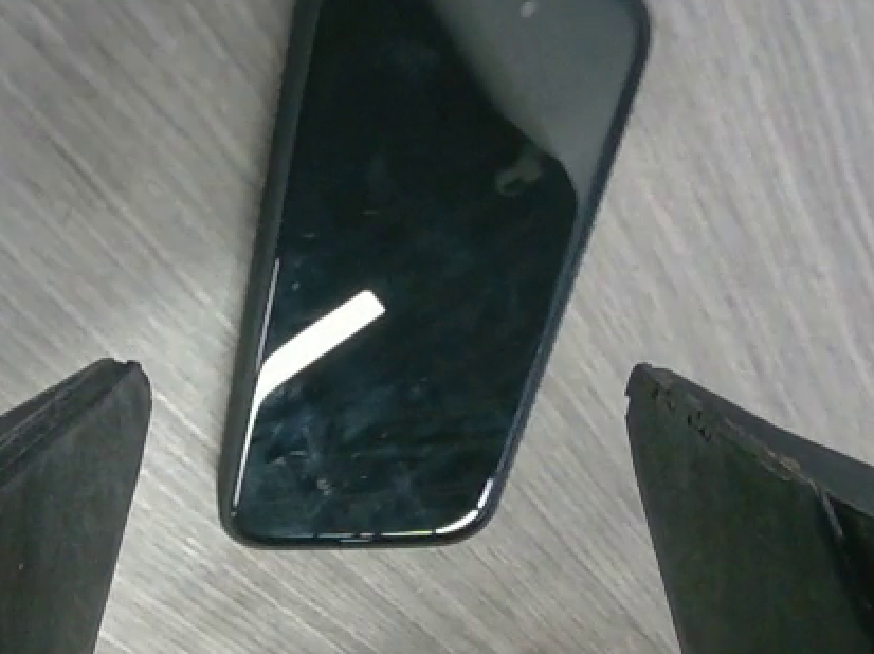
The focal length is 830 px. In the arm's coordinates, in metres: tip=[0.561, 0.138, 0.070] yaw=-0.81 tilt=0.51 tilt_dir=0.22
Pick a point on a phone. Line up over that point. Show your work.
Phone: at (434, 244)
Spot straight below the gripper: (330, 276)
Gap right in the picture ≈ 0.025 m
Gap up in the picture ≈ 0.006 m
Picture right, in the arm's axes = (cos(yaw), sin(yaw)) = (cos(-0.81), sin(-0.81)) = (0.689, -0.724)
Picture up, in the arm's axes = (-sin(yaw), cos(yaw)) = (0.724, 0.689)
Move = gap right · picture right + gap up · picture up = 0.025 · (0.689, -0.724) + 0.006 · (0.724, 0.689) = (0.022, -0.014) m
Goal = tip + move = (0.561, 0.138) + (0.022, -0.014) = (0.583, 0.124) m
Length of the move = √(0.022² + (-0.014)²) = 0.026 m
Lined up already (within 0.02 m)? 0.026 ≥ 0.02, so no
